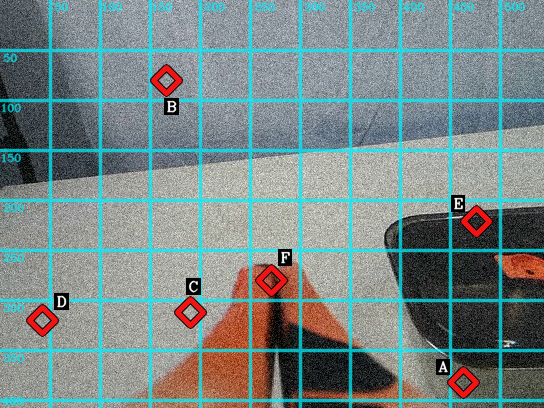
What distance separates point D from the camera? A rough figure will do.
406mm

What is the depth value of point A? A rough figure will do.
263mm

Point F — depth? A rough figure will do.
104mm

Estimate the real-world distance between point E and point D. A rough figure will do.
411mm

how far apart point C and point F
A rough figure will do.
314mm

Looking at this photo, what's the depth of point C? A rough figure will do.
393mm

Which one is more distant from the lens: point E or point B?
point B

